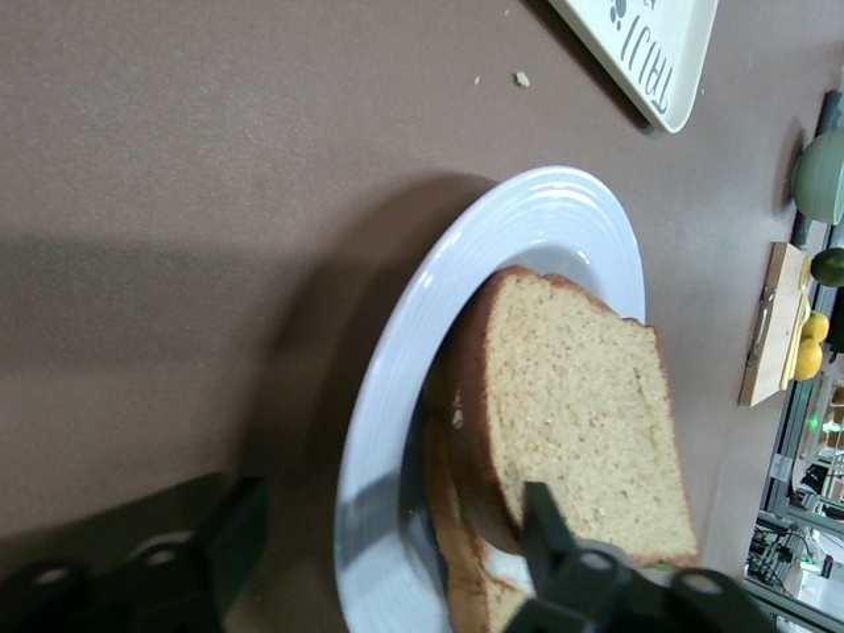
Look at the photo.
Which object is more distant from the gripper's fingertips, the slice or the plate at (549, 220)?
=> plate
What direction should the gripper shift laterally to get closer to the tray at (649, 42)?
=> right
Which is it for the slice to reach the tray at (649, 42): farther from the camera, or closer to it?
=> farther
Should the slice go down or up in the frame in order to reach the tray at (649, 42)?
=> up
